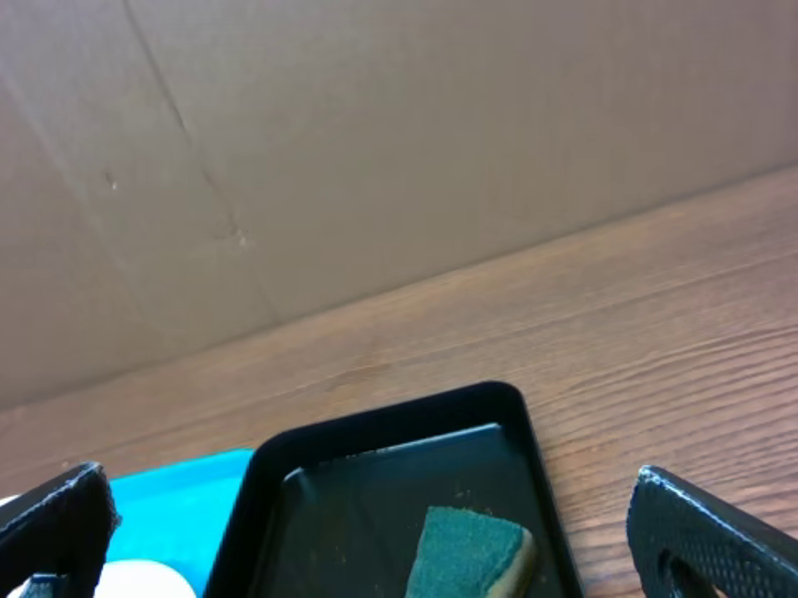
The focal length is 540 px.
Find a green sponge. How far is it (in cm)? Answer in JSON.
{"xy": [469, 548], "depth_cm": 26.4}
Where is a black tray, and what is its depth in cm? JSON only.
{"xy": [389, 441], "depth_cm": 37.6}
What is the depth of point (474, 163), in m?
0.574
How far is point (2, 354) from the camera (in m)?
0.695
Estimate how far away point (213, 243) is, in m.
0.615
